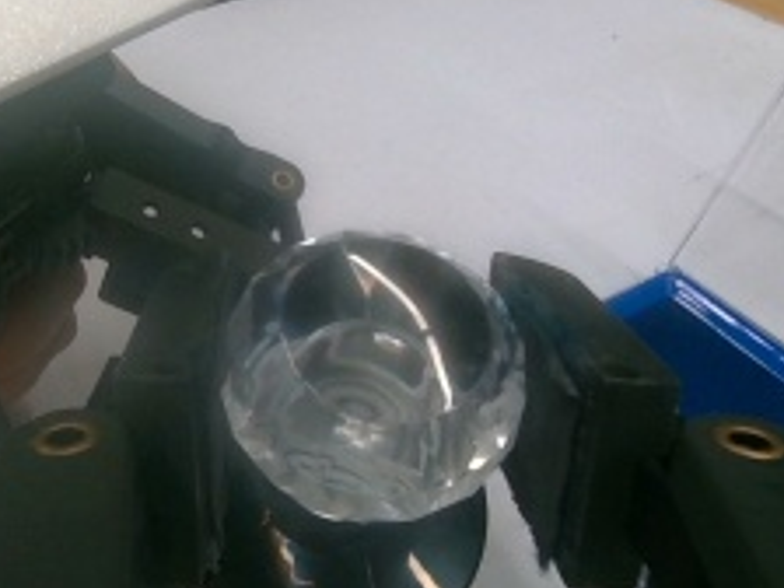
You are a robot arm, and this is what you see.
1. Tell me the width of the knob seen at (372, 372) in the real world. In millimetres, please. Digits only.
34
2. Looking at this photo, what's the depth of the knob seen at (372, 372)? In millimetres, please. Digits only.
85
